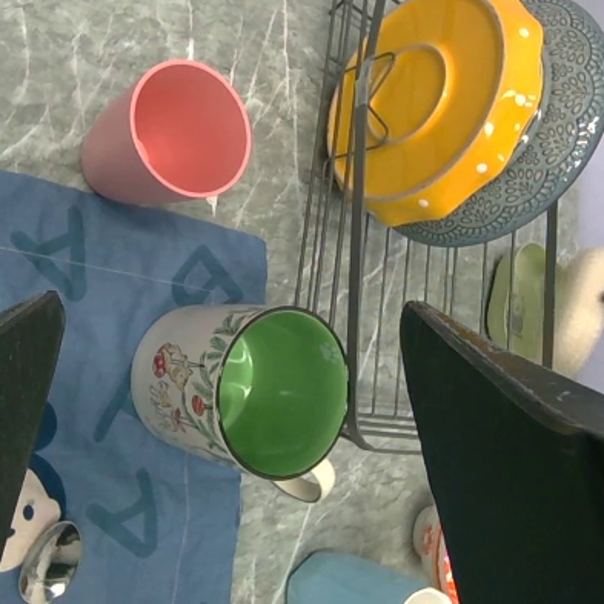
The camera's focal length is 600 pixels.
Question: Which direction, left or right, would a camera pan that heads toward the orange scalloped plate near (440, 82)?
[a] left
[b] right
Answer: [b]

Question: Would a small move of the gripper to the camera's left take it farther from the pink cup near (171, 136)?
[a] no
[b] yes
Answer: [a]

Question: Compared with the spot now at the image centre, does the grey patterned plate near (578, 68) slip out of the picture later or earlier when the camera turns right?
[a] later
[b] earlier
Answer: [a]

